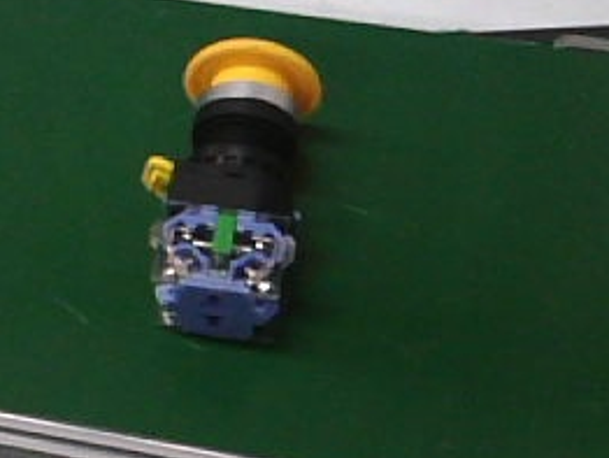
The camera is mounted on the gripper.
How far away from the viewer does the surface at (582, 419) sit?
(A) 29.4 cm
(B) 16.4 cm
(A) 29.4 cm
Compare the depth of the surface at (307, 152) and the surface at (259, 303); which is closer to the camera?
(A) the surface at (307, 152)
(B) the surface at (259, 303)
(B) the surface at (259, 303)
Guess how far the surface at (56, 222) is from the lens.
(A) 31.4 cm
(B) 210.4 cm
(C) 111.6 cm
(D) 59.1 cm
(A) 31.4 cm
please estimate depth for the surface at (301, 112)
(A) 32.3 cm
(B) 66.4 cm
(C) 136.4 cm
(A) 32.3 cm
From this vantage point, how far off is the surface at (40, 112)?
(A) 33.3 cm
(B) 93.8 cm
(C) 55.9 cm
(D) 19.8 cm
(A) 33.3 cm
Compute the depth of the surface at (314, 359) in camera coordinates.
(A) 16.2 cm
(B) 54.4 cm
(C) 8.8 cm
(D) 29.7 cm
(D) 29.7 cm
